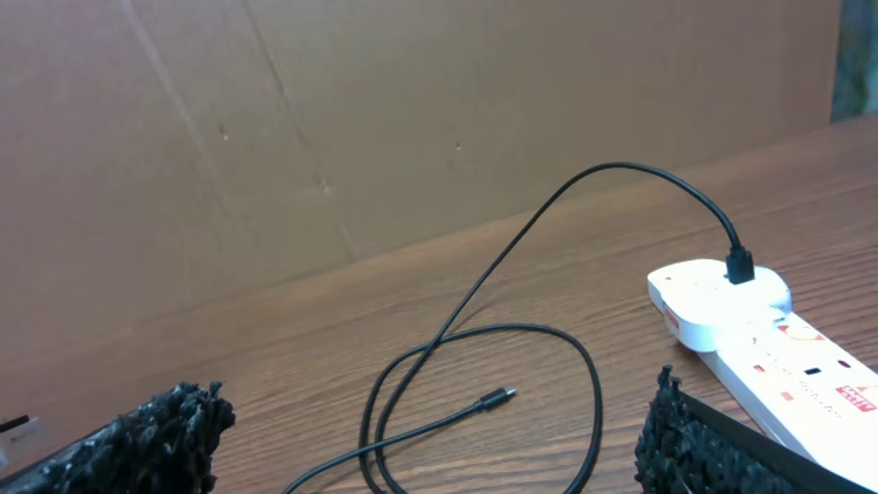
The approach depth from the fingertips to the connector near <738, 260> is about eighteen centimetres.
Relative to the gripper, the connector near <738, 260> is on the right.
